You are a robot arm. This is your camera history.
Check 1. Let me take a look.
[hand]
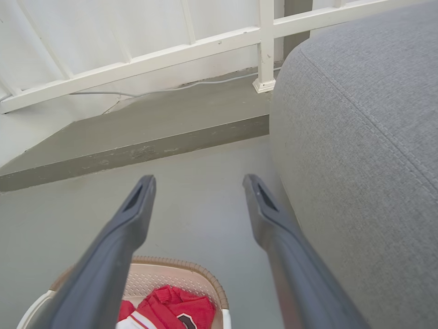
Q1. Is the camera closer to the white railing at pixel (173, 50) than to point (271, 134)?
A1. Nope.

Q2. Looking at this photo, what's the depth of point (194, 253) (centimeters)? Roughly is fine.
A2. 46 centimetres.

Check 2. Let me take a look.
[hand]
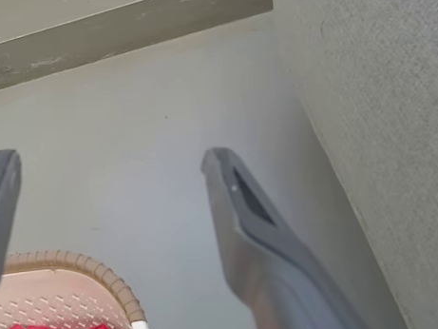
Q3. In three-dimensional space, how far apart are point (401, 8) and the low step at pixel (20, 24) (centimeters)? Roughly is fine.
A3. 48 centimetres.

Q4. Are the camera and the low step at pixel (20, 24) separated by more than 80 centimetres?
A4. Nope.

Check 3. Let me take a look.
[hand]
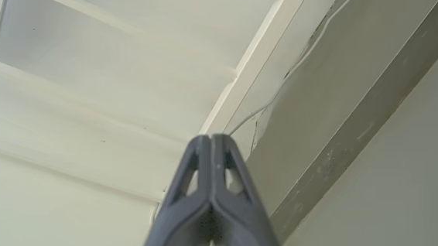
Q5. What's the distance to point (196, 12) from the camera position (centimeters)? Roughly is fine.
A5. 96 centimetres.

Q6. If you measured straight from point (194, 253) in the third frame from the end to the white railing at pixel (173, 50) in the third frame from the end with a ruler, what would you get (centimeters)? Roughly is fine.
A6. 53 centimetres.

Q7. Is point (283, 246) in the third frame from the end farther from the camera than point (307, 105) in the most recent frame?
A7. Nope.

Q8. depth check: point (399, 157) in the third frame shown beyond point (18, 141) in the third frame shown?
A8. Nope.

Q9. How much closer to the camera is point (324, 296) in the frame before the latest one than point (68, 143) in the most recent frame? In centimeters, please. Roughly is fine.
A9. 85 centimetres.

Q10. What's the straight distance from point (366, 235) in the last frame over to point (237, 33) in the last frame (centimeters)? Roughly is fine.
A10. 58 centimetres.

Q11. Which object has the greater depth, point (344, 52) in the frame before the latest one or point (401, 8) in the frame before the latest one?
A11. Point (344, 52) in the frame before the latest one.

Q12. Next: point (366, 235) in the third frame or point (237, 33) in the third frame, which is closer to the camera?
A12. Point (366, 235) in the third frame.

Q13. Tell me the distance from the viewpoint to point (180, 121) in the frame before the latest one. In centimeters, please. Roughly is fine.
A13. 54 centimetres.

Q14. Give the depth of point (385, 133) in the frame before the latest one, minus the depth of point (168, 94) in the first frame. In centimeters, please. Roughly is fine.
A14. -58 centimetres.

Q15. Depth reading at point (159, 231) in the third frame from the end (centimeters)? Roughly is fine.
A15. 51 centimetres.

